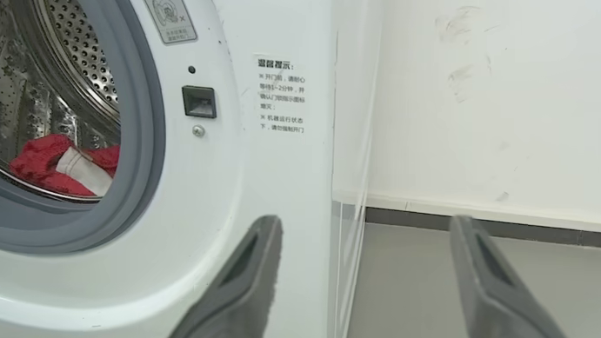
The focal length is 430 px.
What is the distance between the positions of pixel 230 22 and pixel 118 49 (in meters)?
0.093

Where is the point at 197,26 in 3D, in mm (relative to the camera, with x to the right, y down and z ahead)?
(-65, -92, 295)

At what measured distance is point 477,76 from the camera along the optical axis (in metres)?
0.803

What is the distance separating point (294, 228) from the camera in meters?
0.327

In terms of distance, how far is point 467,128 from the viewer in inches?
33.59

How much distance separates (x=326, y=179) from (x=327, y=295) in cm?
11.3

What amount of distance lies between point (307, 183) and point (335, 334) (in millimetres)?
232

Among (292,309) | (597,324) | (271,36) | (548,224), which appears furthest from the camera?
(548,224)

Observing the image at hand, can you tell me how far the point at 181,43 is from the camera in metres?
0.304

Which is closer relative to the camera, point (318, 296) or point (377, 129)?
point (318, 296)

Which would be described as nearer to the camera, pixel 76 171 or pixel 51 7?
pixel 76 171

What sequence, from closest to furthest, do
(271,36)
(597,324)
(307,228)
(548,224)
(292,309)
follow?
(271,36), (307,228), (292,309), (597,324), (548,224)

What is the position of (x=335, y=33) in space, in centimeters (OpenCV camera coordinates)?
(2.1, -8.0, 26.0)

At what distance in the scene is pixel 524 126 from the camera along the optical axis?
2.682 feet

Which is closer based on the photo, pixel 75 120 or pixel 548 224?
pixel 75 120

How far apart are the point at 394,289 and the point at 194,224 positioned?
54.6cm

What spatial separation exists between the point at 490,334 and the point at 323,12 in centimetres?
21.5

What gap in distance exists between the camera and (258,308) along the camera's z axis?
0.086 m

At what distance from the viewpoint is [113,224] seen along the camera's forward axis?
1.285ft

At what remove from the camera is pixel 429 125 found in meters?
0.873

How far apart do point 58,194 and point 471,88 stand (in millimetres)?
703

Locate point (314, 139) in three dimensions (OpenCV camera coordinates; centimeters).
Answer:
(1.0, -2.0, 29.0)

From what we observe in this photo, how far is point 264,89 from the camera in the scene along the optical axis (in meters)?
0.282
